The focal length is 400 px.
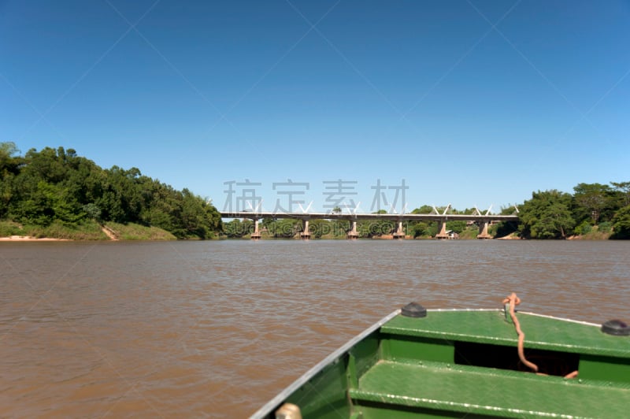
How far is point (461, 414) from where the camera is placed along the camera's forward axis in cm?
296

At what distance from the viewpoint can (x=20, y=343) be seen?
718 centimetres

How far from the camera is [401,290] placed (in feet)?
45.6

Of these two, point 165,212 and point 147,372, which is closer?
point 147,372

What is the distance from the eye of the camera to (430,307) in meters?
10.8

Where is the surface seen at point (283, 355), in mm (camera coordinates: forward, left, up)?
(6664, 518, -2435)

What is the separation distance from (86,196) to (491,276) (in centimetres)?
6095

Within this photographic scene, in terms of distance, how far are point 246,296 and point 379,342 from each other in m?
8.83

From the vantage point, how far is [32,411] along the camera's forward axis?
15.1ft

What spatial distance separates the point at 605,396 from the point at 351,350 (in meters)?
2.09

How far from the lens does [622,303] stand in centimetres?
1155

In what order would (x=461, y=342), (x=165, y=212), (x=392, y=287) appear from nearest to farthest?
(x=461, y=342) < (x=392, y=287) < (x=165, y=212)

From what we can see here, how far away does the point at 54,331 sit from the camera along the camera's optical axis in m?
8.03

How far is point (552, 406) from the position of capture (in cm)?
300

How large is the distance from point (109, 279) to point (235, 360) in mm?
11663

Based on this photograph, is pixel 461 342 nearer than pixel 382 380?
No

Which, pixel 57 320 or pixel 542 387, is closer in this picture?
pixel 542 387

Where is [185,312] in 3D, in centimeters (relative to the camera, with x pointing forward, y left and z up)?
(999, 324, -257)

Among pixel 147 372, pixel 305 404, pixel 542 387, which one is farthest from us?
pixel 147 372

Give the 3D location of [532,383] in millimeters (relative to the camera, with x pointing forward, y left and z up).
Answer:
(3484, -1898, -1513)

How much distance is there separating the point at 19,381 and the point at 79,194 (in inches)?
2477

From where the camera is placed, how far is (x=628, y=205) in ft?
249

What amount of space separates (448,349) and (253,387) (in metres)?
2.78
